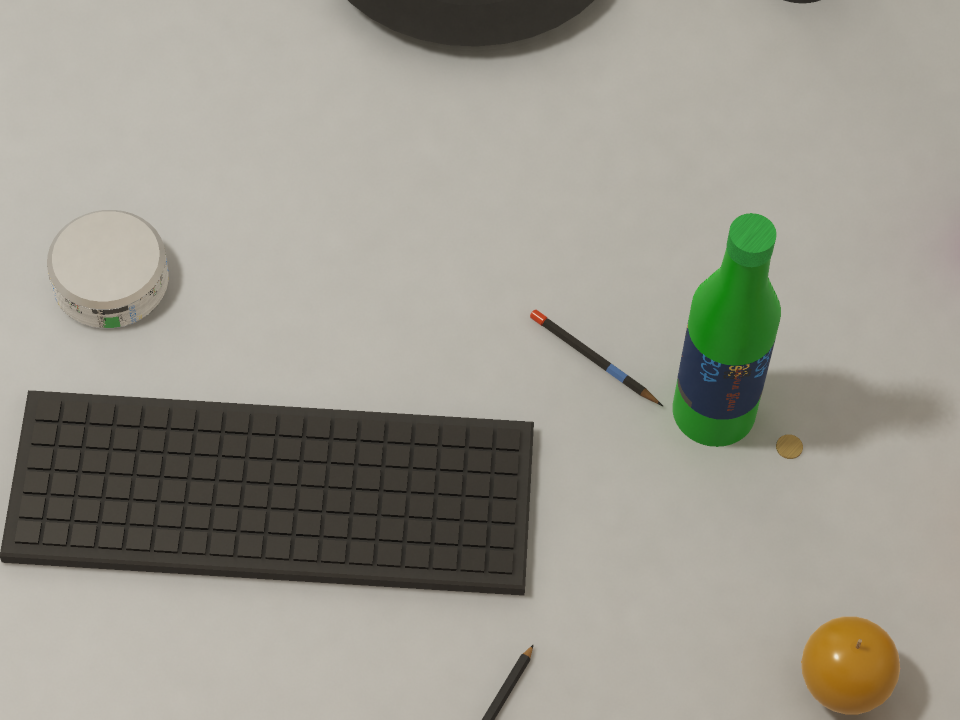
Question: What distance separates the can at (108, 269) from the bottle at (729, 339)?
A. 0.2 m
B. 0.5 m
Answer: B

Question: I want to know how far the point at (111, 171) is from the keyboard at (271, 493). Round it.
Answer: 0.3 m.

Question: What depth does the camera see the keyboard at (271, 493) at?
A. 3.5 m
B. 1.7 m
C. 0.8 m
D. 0.4 m
Answer: B

Question: Depth to the bottle at (729, 339), please.
A. 1.6 m
B. 6.1 m
C. 3.9 m
D. 2.5 m
Answer: A

